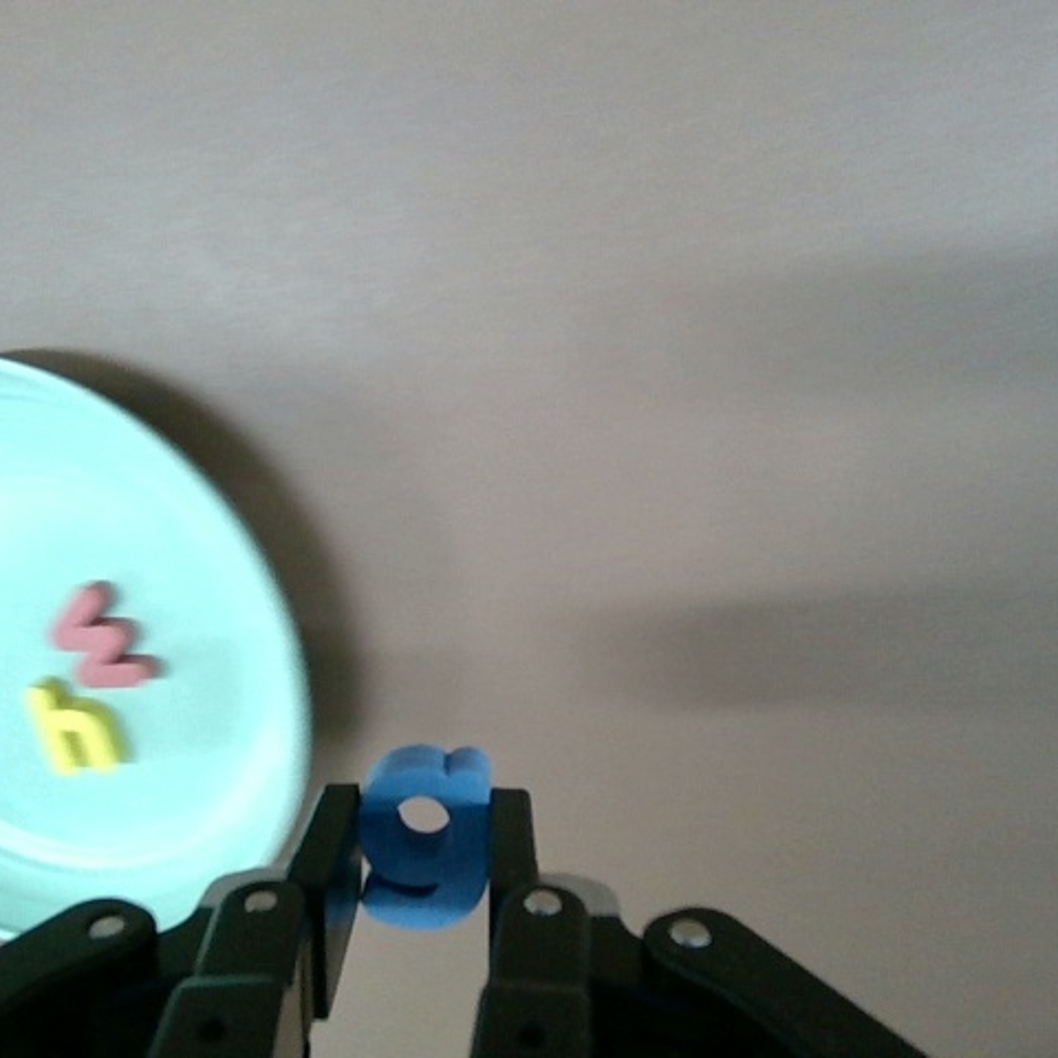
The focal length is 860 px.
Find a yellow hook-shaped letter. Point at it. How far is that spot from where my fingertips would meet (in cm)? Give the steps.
Where the fingertips would meet: pixel (422, 861), depth ~ 16.4 cm
Yellow hook-shaped letter: pixel (76, 728), depth ~ 27.9 cm
Forward = object depth - fingertip depth = 27.9 - 16.4 = 11.5 cm
Right of the fingertips ~ -12.1 cm
Down from the fingertips ~ 0.0 cm
Straight-line distance = sqrt(forward**2 + right**2 + down**2) = sqrt(11.5**2 + (-12.1)**2 + 0.0**2) = 16.7 cm
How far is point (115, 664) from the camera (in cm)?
27.1
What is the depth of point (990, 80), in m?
0.197
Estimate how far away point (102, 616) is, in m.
0.272
